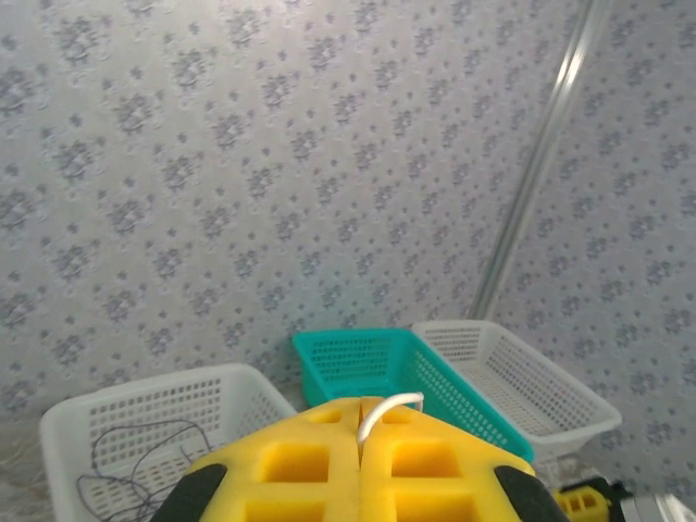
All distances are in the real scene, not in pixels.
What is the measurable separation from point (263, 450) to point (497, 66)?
2.823ft

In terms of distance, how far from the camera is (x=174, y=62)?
509 mm

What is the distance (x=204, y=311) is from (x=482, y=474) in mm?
654

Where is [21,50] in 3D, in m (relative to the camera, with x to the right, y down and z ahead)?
(-0.340, -0.216, 0.433)

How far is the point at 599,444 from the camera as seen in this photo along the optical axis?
0.823 meters

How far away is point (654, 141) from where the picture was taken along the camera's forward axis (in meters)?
0.754

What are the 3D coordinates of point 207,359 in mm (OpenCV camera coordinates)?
(-240, 161, 700)

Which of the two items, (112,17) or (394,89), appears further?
(394,89)

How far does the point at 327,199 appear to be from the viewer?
702mm

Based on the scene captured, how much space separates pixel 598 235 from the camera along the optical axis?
2.731ft

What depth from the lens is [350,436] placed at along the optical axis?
0.238 ft

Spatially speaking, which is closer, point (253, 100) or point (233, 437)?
point (253, 100)

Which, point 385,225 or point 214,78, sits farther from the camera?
point 385,225

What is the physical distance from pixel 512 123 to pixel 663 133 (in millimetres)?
259

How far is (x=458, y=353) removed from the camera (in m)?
0.974

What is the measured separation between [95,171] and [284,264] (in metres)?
0.302

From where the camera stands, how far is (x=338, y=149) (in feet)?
2.216
